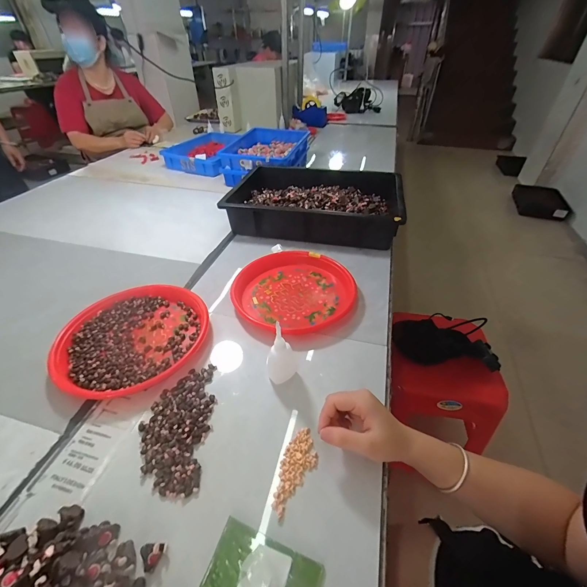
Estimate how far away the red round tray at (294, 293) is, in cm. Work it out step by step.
Edges: (230, 292), (358, 292)
Real size ≈ 25.9 cm
Size in pixels = 358 − 230 = 128 px
Focal length ≈ 290 px
Depth = focal length × real size ÷ size in pixels = 290 × 25.9 ÷ 128 = 58.7 cm
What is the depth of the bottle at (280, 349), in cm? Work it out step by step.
Edges: (275, 325), (297, 370)
Real size ≈ 7.4 cm
Size in pixels = √((297 − 275)² + (370 − 325)²) = 50 px
Depth = focal length × real size ÷ size in pixels = 290 × 7.4 ÷ 50 = 42.9 cm
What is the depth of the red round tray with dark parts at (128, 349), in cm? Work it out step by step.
Edges: (50, 377), (207, 307)
Real size ≈ 30.0 cm
Size in pixels = √((207 − 50)² + (377 − 307)²) = 172 px
Depth = focal length × real size ÷ size in pixels = 290 × 30.0 ÷ 172 = 50.6 cm
